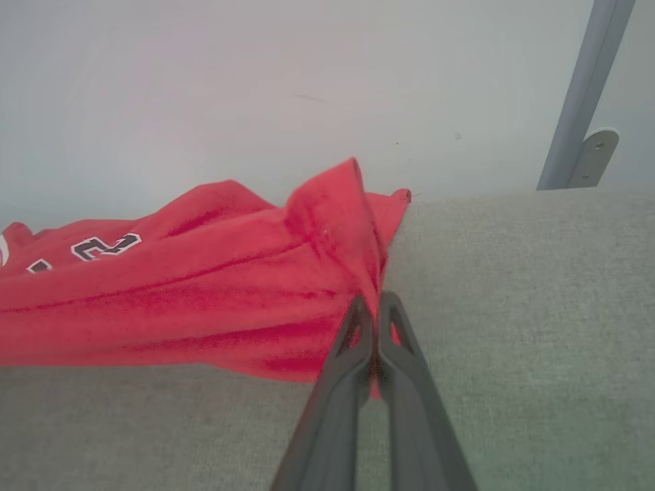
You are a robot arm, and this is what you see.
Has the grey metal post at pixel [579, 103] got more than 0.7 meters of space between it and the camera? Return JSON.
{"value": false}

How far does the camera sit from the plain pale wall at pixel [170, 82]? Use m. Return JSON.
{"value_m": 0.359}

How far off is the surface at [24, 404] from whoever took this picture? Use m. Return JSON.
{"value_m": 0.229}

